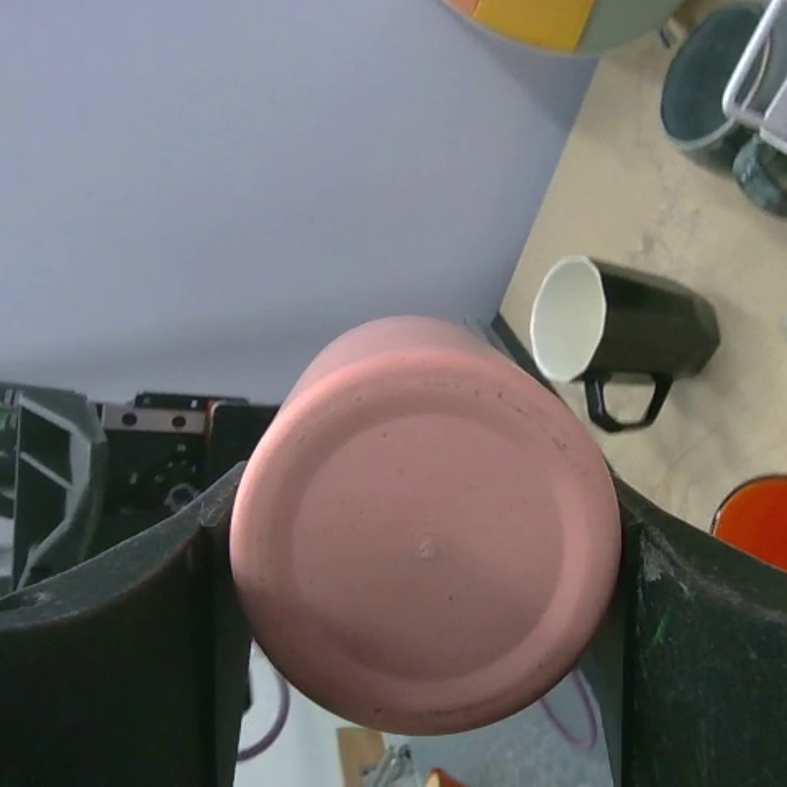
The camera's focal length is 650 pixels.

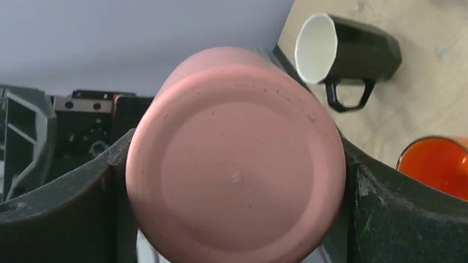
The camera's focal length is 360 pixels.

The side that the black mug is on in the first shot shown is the right.
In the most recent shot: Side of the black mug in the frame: right.
